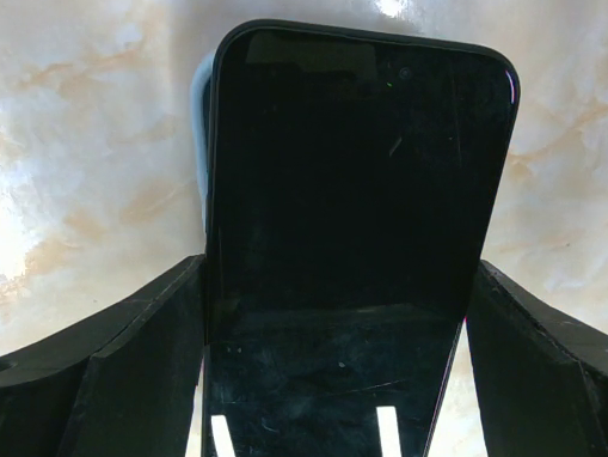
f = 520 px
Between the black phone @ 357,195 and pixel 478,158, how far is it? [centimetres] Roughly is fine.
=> 3
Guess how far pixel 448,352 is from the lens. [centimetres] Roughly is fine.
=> 15
